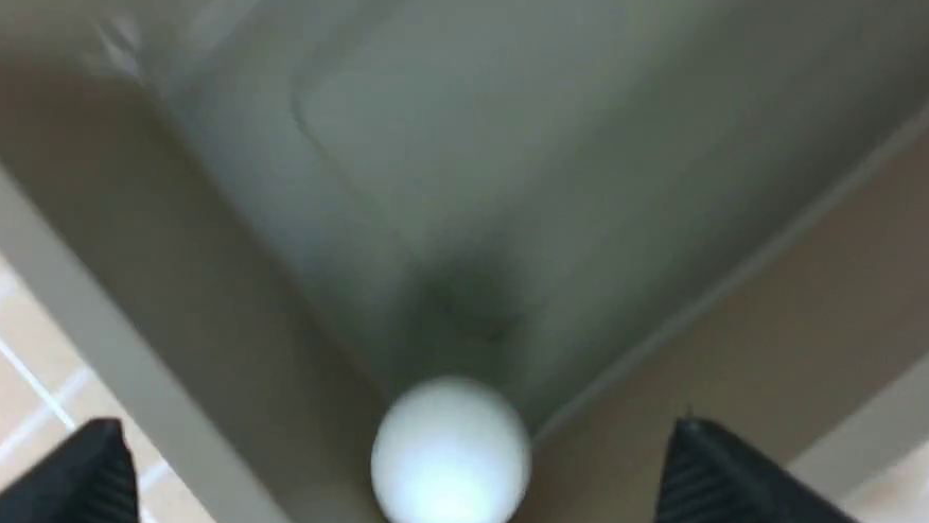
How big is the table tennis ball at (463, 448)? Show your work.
Physical span: about 4.2 cm
Endpoints: (391, 521), (508, 404)
Apparent span = sqrt((508 - 391)^2 + (521 - 404)^2) = 165 px
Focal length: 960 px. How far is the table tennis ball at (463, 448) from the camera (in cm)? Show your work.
Depth = focal length * physical span / apparent span = 960 * 4.2 / 165 = 24.4 cm
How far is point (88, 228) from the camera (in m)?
0.228
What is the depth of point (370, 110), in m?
0.301
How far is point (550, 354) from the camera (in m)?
0.297
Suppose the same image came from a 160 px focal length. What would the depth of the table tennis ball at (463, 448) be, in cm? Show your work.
Depth = focal length * physical span / apparent span = 160 * 4.2 / 165 = 4.1 cm
